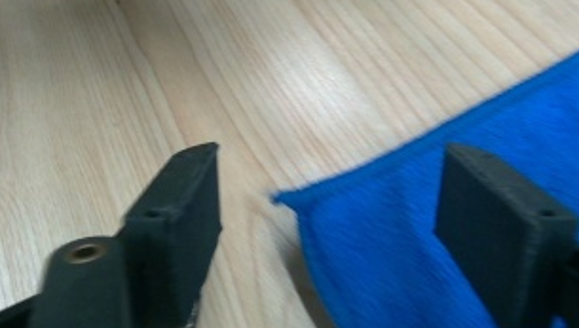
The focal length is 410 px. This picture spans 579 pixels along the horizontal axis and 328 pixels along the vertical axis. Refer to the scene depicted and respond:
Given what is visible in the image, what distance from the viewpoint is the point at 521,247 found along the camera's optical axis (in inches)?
2.76

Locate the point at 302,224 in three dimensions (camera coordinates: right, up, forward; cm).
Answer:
(0.4, -1.9, 13.1)

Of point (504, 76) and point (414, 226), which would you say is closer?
point (414, 226)

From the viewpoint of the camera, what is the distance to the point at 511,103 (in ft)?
0.482

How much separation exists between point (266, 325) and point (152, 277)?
5.9 centimetres

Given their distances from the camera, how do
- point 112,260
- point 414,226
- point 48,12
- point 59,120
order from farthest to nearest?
point 48,12 → point 59,120 → point 414,226 → point 112,260

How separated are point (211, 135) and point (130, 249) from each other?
83 mm

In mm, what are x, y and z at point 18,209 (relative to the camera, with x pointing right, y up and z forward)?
(-90, -15, 138)

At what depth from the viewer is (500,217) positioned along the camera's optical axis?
76 mm

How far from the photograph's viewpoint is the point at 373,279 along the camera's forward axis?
0.403 ft

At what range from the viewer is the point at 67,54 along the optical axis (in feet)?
0.551

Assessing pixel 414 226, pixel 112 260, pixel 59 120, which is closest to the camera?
pixel 112 260

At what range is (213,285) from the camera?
0.410 ft

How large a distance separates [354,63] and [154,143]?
0.081m

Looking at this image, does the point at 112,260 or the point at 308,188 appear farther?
the point at 308,188

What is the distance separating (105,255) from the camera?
0.214ft

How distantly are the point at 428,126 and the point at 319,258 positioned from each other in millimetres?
62

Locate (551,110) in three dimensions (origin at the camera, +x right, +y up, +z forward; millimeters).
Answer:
(93, 19, 144)

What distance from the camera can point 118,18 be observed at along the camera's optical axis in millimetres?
176

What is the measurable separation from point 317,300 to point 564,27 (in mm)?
148

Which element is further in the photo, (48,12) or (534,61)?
(48,12)

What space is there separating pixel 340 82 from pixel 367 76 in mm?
11

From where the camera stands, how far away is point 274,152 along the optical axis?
144 mm
